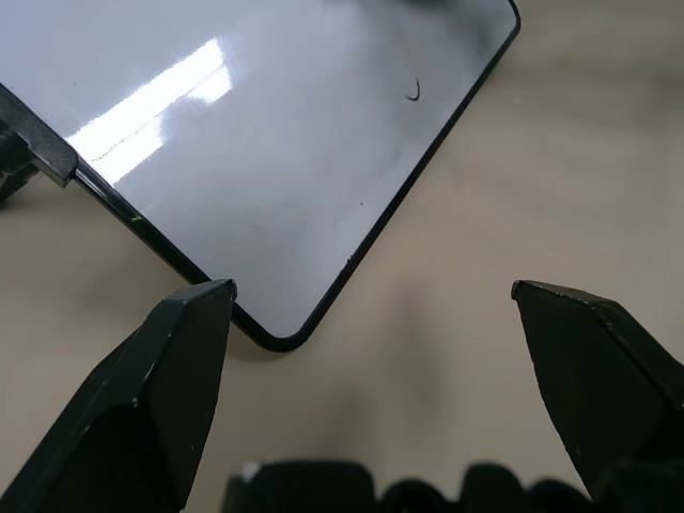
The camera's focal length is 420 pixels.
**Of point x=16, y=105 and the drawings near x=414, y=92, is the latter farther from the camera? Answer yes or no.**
Yes.

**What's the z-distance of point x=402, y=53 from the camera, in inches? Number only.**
8.1

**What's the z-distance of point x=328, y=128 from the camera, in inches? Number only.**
7.0

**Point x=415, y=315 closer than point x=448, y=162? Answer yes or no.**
Yes.

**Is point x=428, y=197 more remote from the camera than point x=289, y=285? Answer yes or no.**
Yes.

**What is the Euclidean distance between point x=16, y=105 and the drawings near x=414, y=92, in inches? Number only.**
6.4

